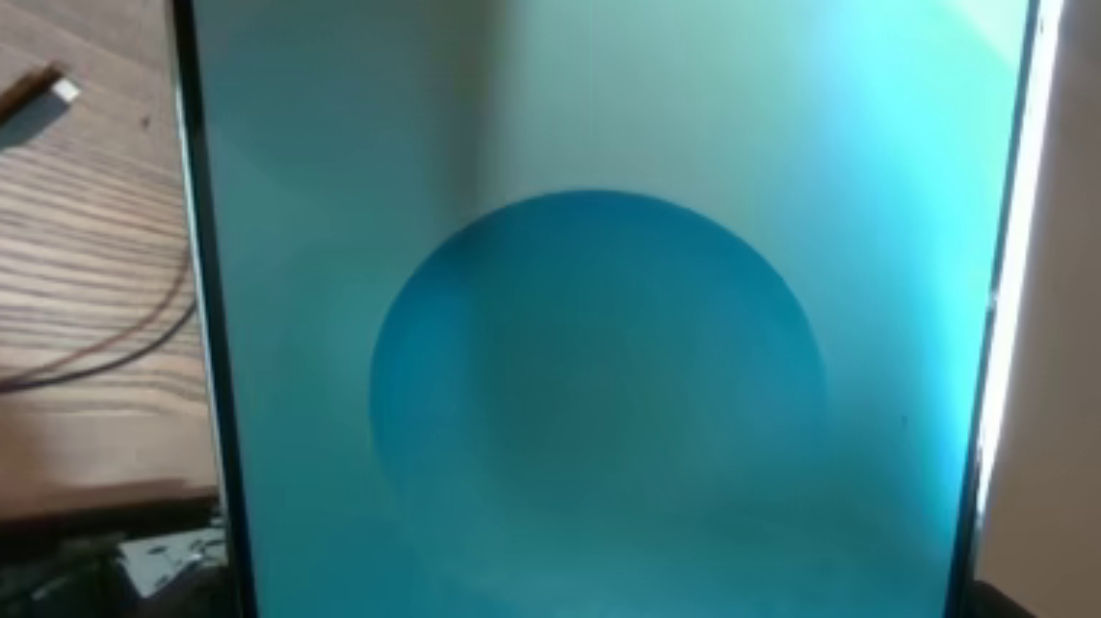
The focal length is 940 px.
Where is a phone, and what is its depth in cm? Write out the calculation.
Location: (614, 99)
Edge pixels: (206, 330), (1012, 330)
Span in the image = 1012 - 206 = 806 px
Actual span ≈ 7.1 cm
Distance = focal length * actual span / span in the image = 940 * 7.1 / 806 = 8.3 cm
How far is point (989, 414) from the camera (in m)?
0.084
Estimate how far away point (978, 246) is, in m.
0.079
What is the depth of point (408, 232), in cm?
8.0
